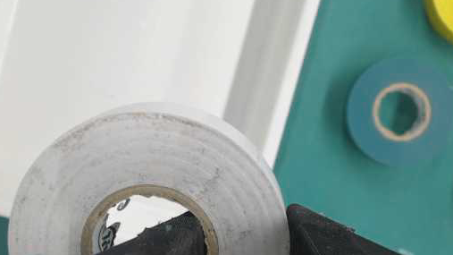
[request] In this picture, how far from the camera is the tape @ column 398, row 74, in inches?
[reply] 14.7
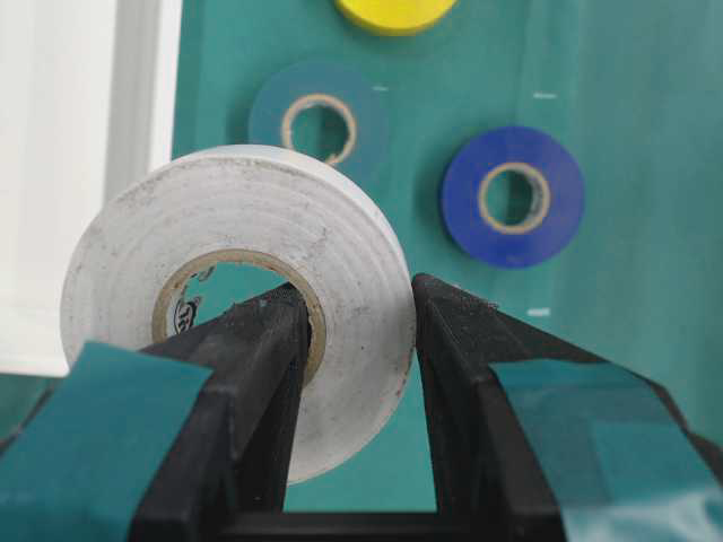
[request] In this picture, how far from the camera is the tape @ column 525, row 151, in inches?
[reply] 14.9
